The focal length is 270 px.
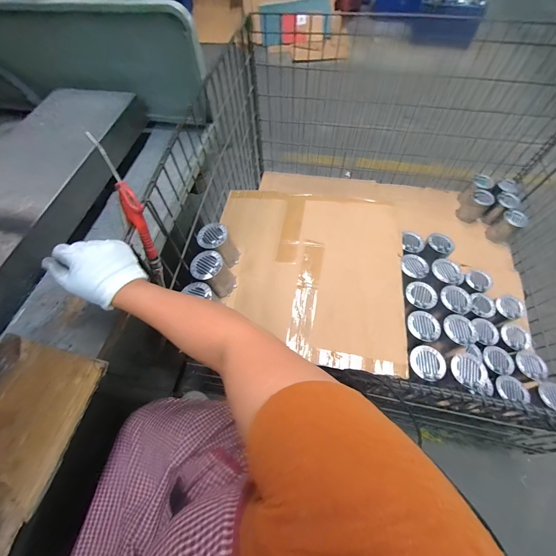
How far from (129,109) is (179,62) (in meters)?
0.461

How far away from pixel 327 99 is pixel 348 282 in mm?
755

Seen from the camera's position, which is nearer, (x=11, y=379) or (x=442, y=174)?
(x=11, y=379)

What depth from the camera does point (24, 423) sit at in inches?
15.80

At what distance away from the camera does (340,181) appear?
1.340 m

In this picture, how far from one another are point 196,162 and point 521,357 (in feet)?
3.652

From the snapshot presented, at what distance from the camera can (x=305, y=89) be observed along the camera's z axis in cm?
103.7

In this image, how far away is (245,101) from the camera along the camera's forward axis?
0.966 metres

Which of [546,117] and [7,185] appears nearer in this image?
[7,185]

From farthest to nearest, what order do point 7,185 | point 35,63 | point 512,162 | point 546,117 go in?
point 512,162 > point 546,117 > point 35,63 > point 7,185

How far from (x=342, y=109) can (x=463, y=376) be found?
101.0 cm

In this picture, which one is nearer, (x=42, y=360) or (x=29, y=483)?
(x=29, y=483)

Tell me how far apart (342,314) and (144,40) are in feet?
3.593

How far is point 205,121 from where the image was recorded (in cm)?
73.0

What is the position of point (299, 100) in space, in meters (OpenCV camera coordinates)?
(0.086, -0.704, 1.076)

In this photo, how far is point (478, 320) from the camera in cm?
87.0

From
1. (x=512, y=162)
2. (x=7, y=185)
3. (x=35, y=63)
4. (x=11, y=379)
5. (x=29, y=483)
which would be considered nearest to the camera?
(x=29, y=483)

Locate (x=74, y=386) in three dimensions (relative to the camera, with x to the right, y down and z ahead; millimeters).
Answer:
(-318, 169, 423)

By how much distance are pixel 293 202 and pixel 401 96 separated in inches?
22.89

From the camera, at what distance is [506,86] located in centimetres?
92.5

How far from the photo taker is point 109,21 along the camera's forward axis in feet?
2.656

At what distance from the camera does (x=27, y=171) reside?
0.705m

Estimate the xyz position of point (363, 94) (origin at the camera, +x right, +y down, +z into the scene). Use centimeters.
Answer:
(31.9, -68.8, 101.3)
